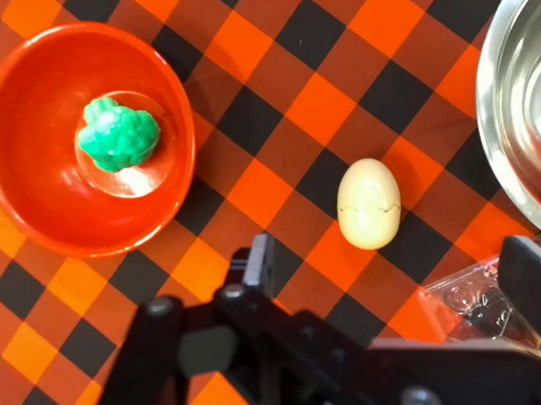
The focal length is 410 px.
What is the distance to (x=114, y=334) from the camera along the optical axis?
0.381 metres

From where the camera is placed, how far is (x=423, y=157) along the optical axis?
309 millimetres

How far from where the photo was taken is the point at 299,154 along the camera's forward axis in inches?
12.97

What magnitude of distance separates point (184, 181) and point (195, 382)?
19.1 centimetres

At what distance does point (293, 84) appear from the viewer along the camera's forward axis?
0.325 metres

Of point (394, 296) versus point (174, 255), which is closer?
point (394, 296)

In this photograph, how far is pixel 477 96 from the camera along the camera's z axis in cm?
22.7

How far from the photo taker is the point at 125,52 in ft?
1.020

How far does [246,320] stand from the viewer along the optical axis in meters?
0.105

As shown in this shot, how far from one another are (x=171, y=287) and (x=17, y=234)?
15.0cm

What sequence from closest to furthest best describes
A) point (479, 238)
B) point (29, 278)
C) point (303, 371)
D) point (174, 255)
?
point (303, 371) → point (479, 238) → point (174, 255) → point (29, 278)

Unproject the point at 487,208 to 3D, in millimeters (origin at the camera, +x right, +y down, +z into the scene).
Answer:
(165, 5, 302)

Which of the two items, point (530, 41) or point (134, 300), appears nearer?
point (530, 41)

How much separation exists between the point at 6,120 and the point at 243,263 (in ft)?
0.923

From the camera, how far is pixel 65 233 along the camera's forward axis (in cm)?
33.2

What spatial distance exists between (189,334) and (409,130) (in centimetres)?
25.5

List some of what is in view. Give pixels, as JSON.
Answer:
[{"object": "clear carton", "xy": [473, 303]}]

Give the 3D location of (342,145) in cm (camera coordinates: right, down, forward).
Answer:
(5.7, -4.5, 32.1)
